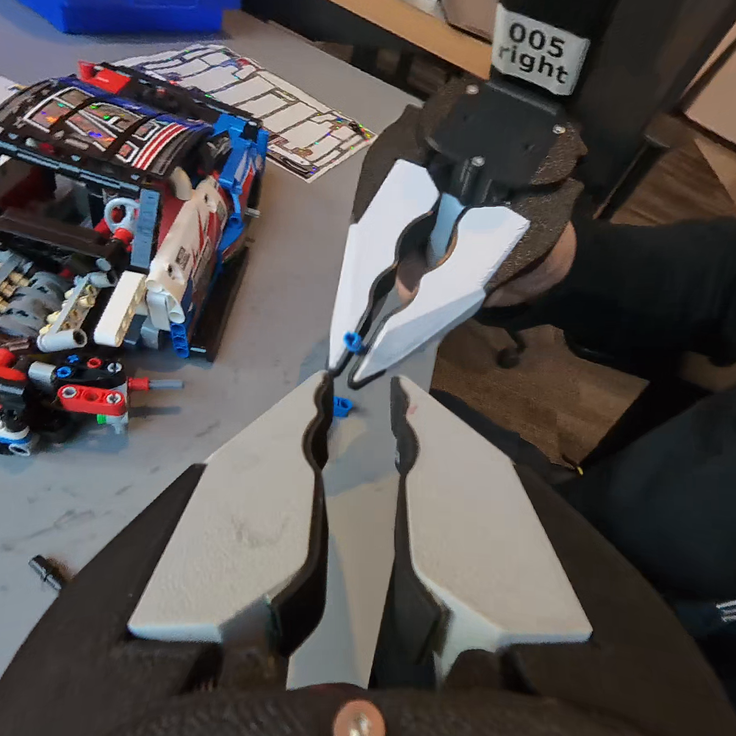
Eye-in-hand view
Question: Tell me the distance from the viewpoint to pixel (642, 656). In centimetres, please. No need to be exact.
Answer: Approximately 6 cm.

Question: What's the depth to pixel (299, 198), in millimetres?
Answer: Pixel (299, 198) sits about 378 mm away.

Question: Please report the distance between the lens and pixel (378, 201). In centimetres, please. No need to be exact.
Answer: About 20 cm from the camera.

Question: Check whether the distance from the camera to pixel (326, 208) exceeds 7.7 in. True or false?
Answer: true

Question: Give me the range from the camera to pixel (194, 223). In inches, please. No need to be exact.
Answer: Estimated at 9 in.

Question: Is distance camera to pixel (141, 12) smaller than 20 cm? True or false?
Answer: false

